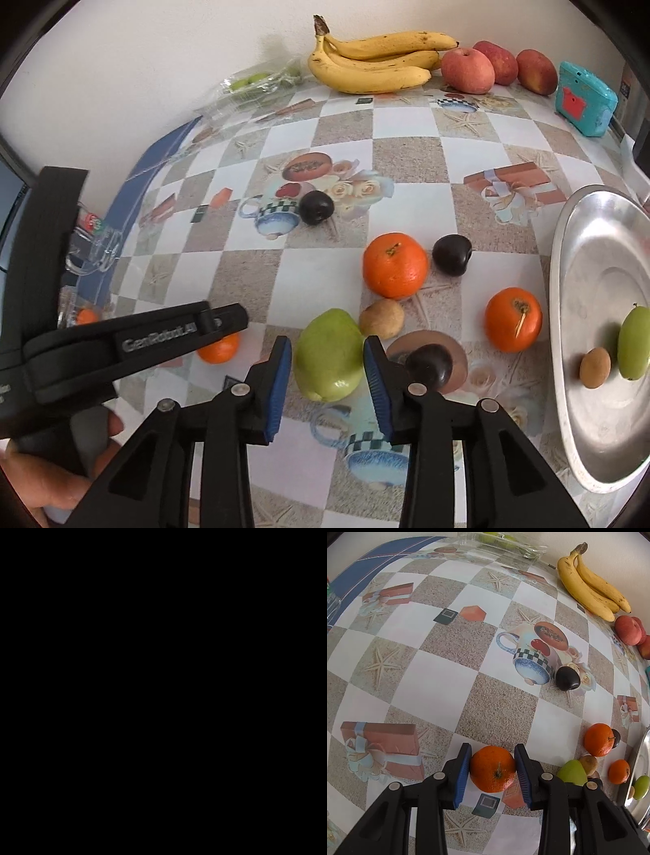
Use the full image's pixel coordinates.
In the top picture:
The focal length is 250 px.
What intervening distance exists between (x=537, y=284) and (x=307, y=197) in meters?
0.18

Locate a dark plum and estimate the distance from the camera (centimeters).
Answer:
[432,366], 11.5 centimeters

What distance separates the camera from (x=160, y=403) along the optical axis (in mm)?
64

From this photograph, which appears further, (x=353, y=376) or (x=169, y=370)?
(x=169, y=370)

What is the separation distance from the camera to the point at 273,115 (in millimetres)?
301

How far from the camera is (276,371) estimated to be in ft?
0.29

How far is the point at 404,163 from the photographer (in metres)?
0.19

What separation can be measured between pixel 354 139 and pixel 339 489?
0.951ft

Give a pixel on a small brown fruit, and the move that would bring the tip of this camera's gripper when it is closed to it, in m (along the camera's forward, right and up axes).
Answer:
(382, 318), offset (0.002, 0.030, 0.016)

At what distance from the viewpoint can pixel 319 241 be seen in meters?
0.19

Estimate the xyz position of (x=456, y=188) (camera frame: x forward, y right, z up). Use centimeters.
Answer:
(16.7, 10.4, 7.2)

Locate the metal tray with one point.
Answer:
(585,439)

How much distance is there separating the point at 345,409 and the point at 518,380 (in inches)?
4.31

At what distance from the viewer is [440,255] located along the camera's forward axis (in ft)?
0.46

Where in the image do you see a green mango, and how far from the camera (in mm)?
(329, 355), 103 mm

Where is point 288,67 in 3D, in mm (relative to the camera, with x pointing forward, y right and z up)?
(268, -52, 316)

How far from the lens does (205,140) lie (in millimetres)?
345

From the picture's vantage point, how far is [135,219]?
327 mm

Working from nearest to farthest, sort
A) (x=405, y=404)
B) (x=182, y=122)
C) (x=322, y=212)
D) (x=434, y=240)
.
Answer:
(x=405, y=404) < (x=434, y=240) < (x=322, y=212) < (x=182, y=122)

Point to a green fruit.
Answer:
(634, 343)

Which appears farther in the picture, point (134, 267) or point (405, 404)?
point (134, 267)

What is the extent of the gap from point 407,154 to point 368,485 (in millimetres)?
253
